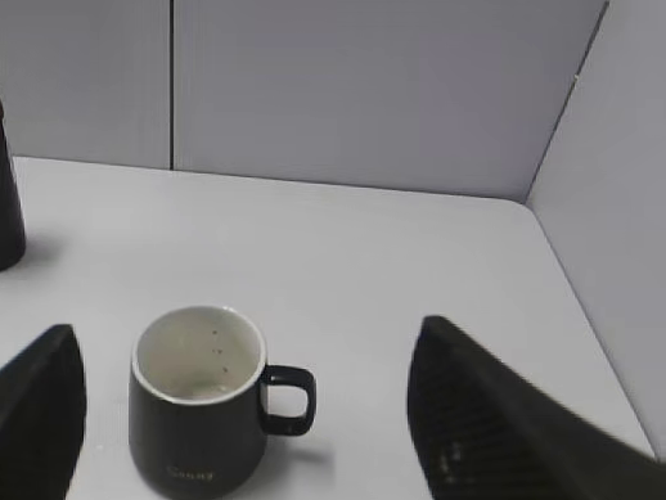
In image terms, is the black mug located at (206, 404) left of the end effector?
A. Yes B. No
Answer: A
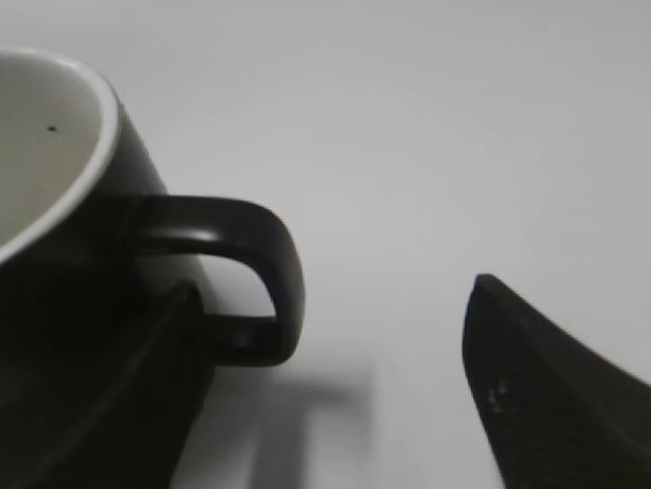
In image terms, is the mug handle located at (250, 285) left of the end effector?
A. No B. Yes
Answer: B
